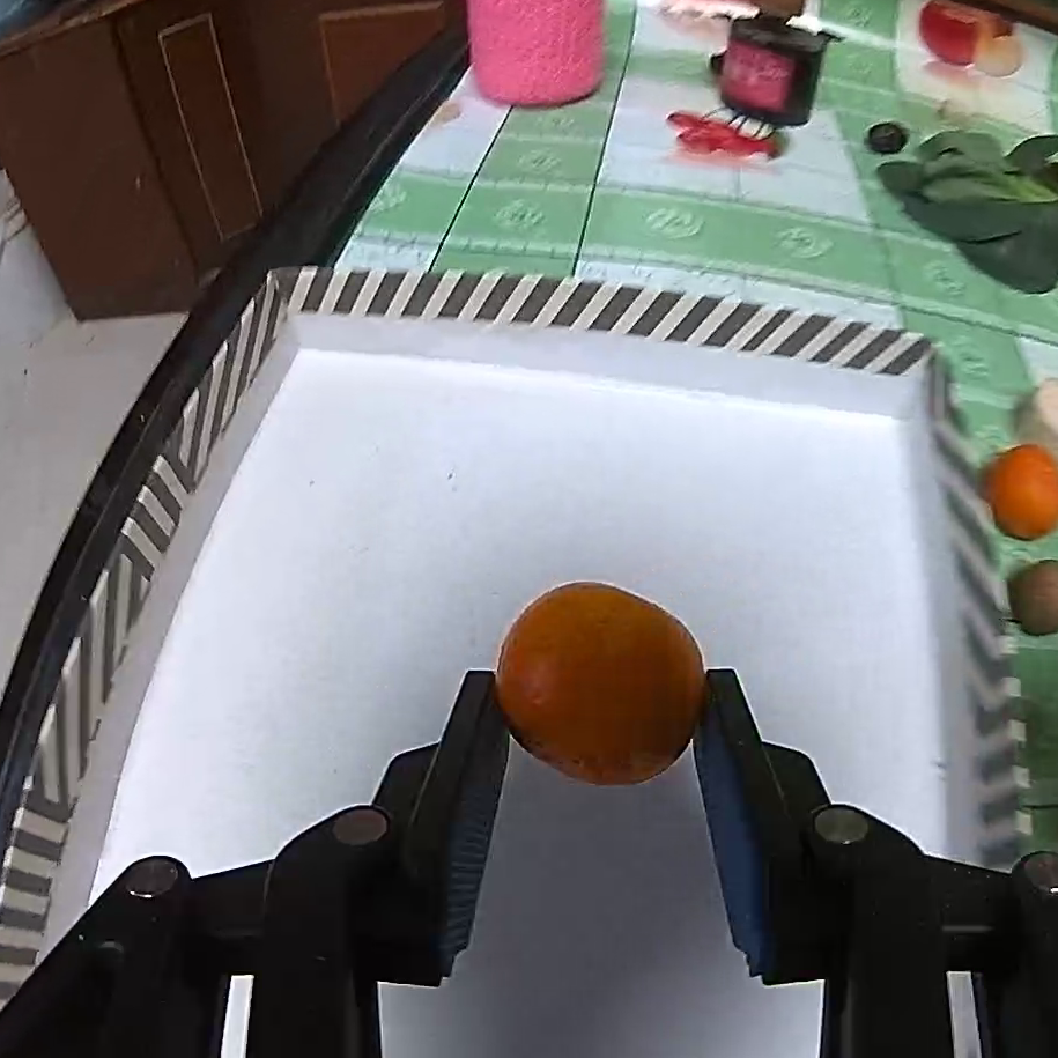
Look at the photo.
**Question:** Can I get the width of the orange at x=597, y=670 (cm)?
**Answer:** 3.2 centimeters.

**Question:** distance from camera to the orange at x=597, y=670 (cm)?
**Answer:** 10.2 centimeters.

